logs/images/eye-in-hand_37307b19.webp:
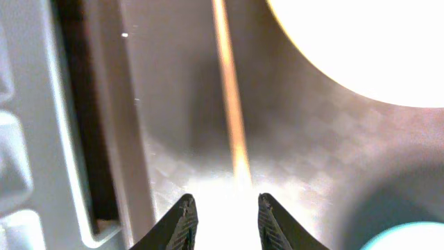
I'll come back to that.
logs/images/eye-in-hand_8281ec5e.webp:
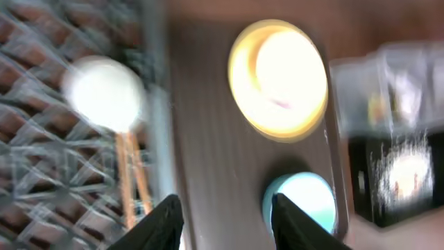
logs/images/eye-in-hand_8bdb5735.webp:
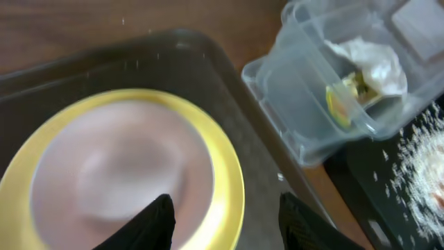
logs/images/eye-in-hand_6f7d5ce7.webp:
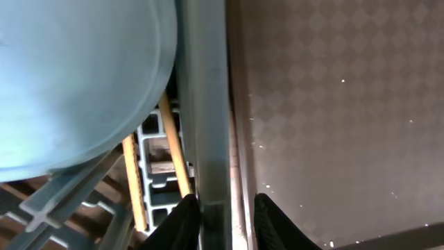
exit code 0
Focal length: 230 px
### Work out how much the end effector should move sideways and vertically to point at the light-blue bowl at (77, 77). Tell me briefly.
Just 0.043m to the left and 0.056m up.

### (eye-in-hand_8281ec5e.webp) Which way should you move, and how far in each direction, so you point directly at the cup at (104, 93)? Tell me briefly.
Slide 0.109m to the left and 0.008m up.

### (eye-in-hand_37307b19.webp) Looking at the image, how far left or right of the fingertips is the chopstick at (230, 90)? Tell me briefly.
Looks like 0.005m to the right.

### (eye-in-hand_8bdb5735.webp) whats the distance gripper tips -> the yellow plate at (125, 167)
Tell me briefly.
About 0.141m from the yellow plate at (125, 167).

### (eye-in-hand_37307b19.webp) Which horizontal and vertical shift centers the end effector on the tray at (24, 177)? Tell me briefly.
You'd go 0.080m to the left and 0.013m up.

